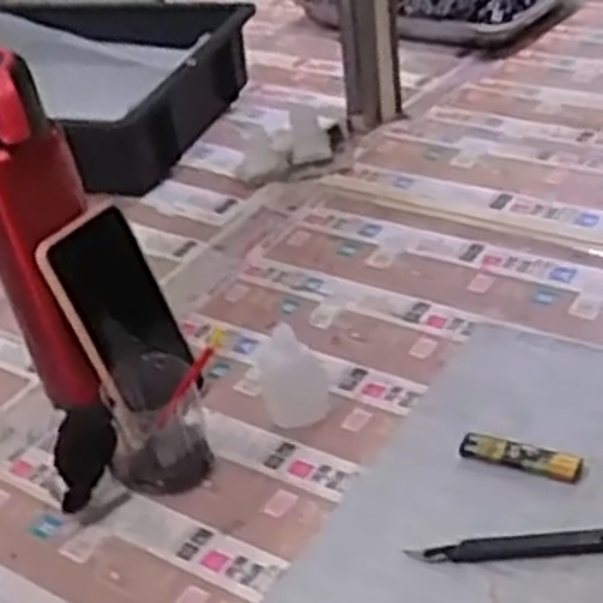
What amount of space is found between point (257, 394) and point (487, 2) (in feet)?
2.317

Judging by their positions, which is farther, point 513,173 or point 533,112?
point 533,112

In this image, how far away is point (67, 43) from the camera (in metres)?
1.241

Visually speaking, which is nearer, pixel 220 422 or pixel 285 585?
pixel 285 585

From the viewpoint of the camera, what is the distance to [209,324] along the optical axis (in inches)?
32.58

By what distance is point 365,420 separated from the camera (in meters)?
0.701

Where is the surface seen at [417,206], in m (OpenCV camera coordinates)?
(0.107, -0.086, 0.932)

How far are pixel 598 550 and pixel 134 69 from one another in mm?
881

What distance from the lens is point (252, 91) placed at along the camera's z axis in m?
1.212

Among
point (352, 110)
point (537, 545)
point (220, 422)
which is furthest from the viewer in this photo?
point (352, 110)

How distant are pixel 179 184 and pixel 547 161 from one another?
0.369 m

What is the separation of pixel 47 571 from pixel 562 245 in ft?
1.631

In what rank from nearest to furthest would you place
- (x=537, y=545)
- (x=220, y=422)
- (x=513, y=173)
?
(x=537, y=545) → (x=220, y=422) → (x=513, y=173)

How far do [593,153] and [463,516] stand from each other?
0.483m

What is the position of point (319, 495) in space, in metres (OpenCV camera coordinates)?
(0.012, 0.130, 0.647)

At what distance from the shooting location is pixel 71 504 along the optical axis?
0.651 meters

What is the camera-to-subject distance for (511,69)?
46.66 inches

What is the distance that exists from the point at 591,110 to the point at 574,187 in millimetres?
205

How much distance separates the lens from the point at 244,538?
624 millimetres

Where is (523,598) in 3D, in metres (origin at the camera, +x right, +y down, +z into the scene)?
(0.128, 0.171, 0.549)

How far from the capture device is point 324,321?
2.668 feet

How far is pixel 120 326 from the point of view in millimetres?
821

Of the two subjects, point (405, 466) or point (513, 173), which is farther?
point (513, 173)
